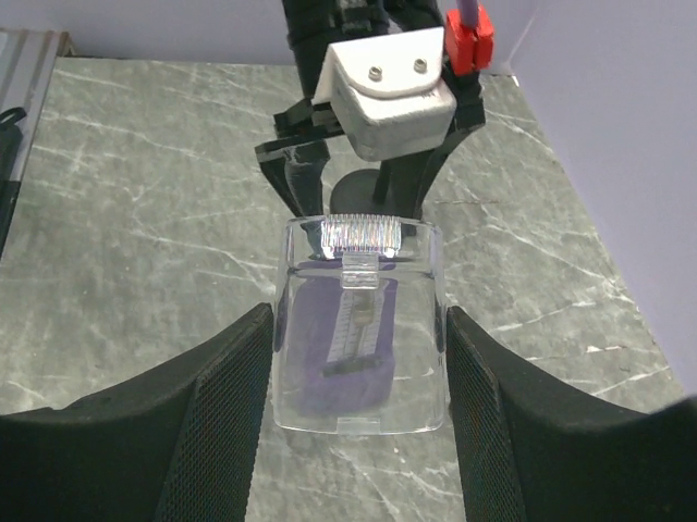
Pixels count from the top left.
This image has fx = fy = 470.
Operator: Estimate the distance that separates the spot at [661, 149] and the spot at [574, 34].
A: 206 centimetres
B: 50 centimetres
C: 25 centimetres
D: 102 centimetres
Robot: C
Operator: How much distance separates the camera from the spot at [574, 34]?
A: 42 centimetres
B: 67 centimetres
Robot: B
Operator: How far does the spot at [143, 383] sit from the spot at [569, 400]?
A: 3 centimetres
B: 8 centimetres
C: 2 centimetres
D: 4 centimetres
Robot: B
Operator: How far back from the lens is the spot at [569, 400]?
A: 19 centimetres
B: 12 centimetres
C: 5 centimetres
D: 7 centimetres
Robot: D
Operator: Please tell me the depth of the spot at [661, 149] as seen from the camera.
A: 26 centimetres
B: 54 centimetres
Robot: B
